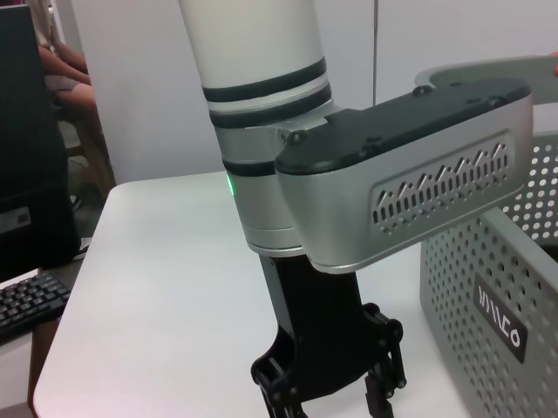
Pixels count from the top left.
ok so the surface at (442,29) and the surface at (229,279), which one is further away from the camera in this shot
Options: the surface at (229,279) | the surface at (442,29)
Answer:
the surface at (442,29)
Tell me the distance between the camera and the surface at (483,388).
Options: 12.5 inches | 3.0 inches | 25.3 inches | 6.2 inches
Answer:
12.5 inches
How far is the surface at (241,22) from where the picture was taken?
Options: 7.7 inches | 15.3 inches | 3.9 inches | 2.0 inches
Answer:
7.7 inches
